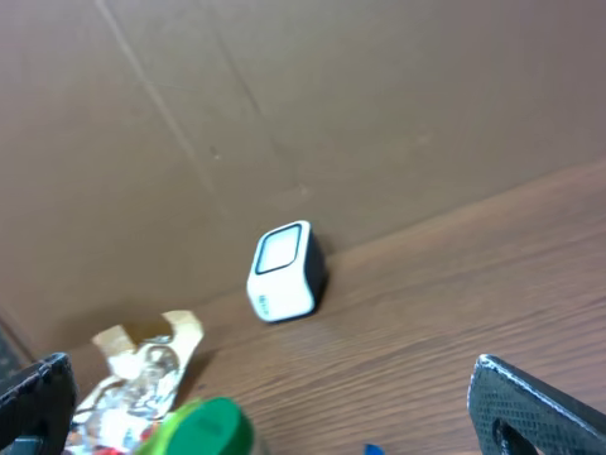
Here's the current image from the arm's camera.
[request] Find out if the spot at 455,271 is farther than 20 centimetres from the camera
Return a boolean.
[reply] true
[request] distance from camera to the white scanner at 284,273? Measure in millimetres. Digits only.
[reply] 534
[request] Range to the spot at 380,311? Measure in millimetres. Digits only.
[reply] 478
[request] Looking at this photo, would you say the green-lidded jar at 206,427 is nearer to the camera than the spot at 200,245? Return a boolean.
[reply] true
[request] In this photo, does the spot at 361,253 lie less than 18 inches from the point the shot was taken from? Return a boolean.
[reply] false
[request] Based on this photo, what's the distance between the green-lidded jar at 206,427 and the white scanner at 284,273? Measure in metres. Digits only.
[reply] 0.250
